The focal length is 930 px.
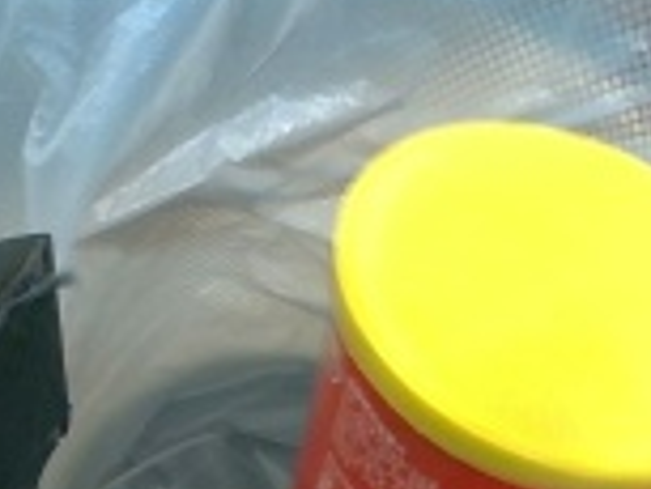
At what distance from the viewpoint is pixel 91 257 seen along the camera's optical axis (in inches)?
10.11

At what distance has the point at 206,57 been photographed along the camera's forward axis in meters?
0.218

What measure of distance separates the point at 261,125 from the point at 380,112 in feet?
0.110

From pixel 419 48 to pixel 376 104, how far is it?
20 mm

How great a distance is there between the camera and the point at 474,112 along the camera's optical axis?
243mm

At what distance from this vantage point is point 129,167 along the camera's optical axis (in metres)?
0.232

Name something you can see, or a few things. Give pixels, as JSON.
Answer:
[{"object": "chip can", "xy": [504, 440]}]

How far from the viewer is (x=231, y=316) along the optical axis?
0.334 metres

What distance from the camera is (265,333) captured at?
13.49 inches

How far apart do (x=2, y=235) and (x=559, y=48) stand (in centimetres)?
14.3

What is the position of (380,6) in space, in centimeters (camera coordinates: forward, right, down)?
(22.9, 1.4, -5.9)

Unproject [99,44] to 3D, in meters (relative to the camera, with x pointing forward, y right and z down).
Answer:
(0.208, -0.051, -0.045)

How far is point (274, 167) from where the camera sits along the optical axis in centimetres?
26.1

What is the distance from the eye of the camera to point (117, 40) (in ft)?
0.681

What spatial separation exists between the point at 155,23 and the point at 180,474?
0.201m
